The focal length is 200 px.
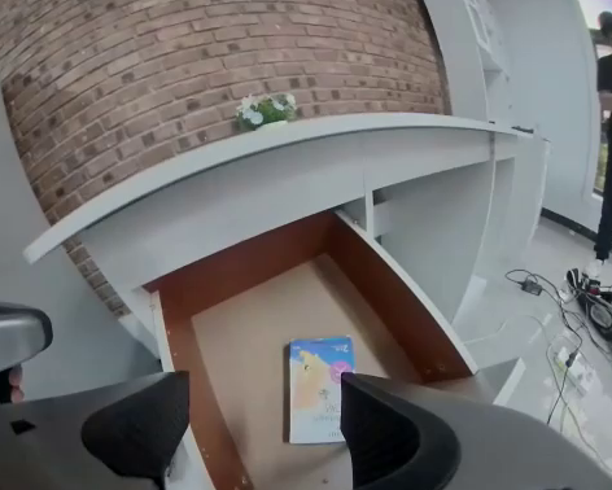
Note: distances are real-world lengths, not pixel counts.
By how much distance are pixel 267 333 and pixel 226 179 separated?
22.3 cm

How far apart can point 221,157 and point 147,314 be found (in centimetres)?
19.5

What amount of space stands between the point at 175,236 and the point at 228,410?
238 millimetres

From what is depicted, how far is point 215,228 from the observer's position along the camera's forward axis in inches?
7.13

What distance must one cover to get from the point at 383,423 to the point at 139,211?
0.217 metres

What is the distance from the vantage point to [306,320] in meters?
0.293

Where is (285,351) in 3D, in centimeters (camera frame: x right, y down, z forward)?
(-2.5, 15.6, 25.8)

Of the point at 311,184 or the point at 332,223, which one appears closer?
the point at 311,184

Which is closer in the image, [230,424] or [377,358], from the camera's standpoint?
[230,424]

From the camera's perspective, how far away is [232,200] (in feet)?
0.590

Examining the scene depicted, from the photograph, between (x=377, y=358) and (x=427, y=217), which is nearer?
(x=377, y=358)

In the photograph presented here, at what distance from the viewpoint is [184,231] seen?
16.6 centimetres

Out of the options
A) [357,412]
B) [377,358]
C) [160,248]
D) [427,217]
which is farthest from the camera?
[427,217]

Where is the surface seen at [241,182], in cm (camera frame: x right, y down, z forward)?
(-5.9, -6.1, 17.8)

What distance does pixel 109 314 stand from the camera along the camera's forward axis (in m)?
0.476

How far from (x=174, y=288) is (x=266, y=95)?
72.8 centimetres

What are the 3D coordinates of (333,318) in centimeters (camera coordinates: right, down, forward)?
(4.7, 11.5, 30.1)

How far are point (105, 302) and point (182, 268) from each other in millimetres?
708

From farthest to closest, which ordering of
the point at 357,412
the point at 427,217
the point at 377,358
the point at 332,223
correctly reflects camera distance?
1. the point at 427,217
2. the point at 332,223
3. the point at 377,358
4. the point at 357,412

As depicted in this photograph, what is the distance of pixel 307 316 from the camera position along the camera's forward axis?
0.978 feet

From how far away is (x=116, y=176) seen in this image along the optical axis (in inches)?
17.86

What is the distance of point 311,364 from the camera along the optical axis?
0.231m

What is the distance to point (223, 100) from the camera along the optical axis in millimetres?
566
